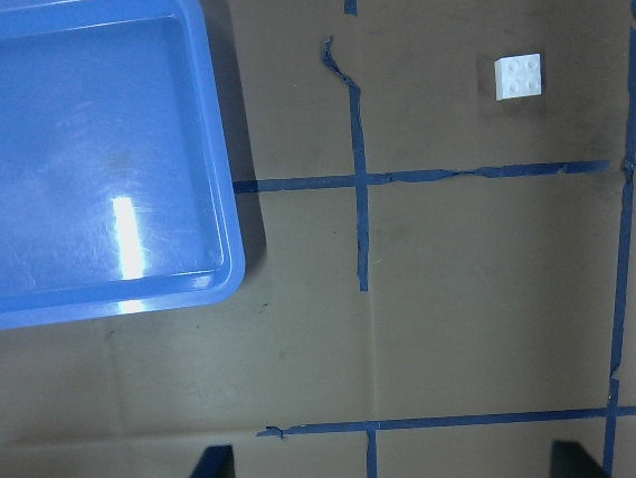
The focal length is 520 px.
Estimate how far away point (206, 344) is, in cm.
48.9
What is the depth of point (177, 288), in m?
0.460
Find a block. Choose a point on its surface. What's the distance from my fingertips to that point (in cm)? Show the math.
Where the fingertips would meet: at (390, 458), depth ≈ 16.0 cm
Block: at (519, 80), depth ≈ 42.3 cm
Ahead = object depth - fingertip depth = 42.3 - 16.0 = 26.3 cm
Right of the fingertips ≈ 12.3 cm
Down from the fingertips ≈ -21.1 cm
Total distance = √(ahead² + right² + down²) = √(26.3² + 12.3² + (-21.1)²) = 35.9 cm
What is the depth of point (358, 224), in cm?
46.6
